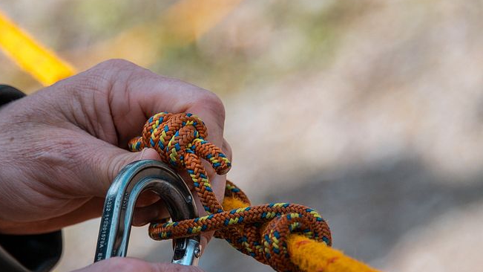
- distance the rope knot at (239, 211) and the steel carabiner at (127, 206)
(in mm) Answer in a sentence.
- The distance from the rope knot at (239, 211) to the steel carabiner at (127, 206) is 54mm.
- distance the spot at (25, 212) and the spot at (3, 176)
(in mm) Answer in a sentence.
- The distance from the spot at (25, 212) to the spot at (3, 176) is 25mm.
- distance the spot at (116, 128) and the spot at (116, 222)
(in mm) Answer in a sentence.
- The distance from the spot at (116, 128) to the spot at (116, 222) is 107mm.
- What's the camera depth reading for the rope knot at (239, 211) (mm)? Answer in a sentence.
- The depth of the rope knot at (239, 211) is 507mm.
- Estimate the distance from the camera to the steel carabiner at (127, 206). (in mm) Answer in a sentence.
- Looking through the camera, the steel carabiner at (127, 206) is about 480mm away.
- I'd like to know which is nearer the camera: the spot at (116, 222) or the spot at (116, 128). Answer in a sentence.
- Measured from the camera, the closer of the spot at (116, 222) and the spot at (116, 128) is the spot at (116, 222).
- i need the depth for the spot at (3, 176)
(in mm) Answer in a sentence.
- The spot at (3, 176) appears at a camera distance of 584mm.
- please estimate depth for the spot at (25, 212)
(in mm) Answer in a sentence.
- From the viewpoint of this photo, the spot at (25, 212) is 598mm away.
